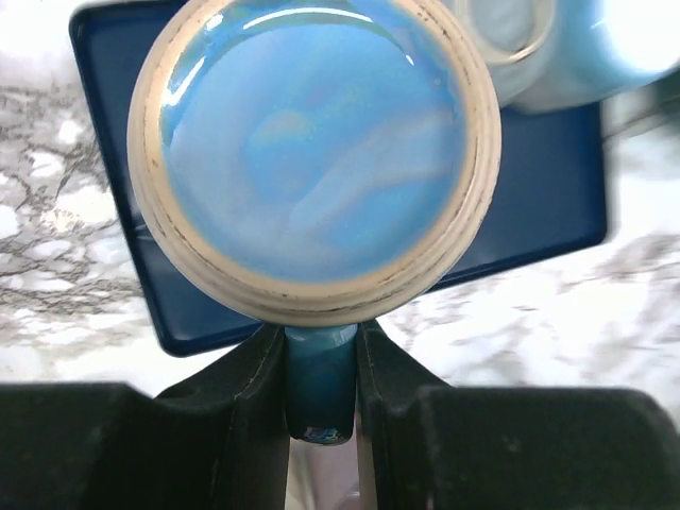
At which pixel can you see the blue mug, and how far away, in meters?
(319,149), 0.098 meters

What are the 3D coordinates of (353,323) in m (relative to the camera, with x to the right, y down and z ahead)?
(0.003, 0.015, 0.102)

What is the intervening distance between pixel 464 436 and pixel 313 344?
79 millimetres

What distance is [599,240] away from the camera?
0.35 metres

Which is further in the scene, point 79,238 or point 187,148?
point 79,238

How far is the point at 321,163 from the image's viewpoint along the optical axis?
98 millimetres

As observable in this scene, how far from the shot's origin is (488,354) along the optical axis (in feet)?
1.15

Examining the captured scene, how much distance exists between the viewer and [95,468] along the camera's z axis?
0.04m

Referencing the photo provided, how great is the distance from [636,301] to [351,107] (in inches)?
15.57

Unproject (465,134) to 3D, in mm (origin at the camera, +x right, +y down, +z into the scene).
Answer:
(29, -30, 98)

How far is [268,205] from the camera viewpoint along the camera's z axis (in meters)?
0.10

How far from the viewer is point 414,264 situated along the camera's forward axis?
0.318 feet

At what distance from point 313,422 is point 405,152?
0.243 feet

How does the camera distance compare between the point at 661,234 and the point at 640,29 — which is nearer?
the point at 640,29

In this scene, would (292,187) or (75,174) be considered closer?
(292,187)

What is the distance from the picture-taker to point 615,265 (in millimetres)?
366

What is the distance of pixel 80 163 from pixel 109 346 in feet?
0.39

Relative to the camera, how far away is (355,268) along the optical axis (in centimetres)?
9.7
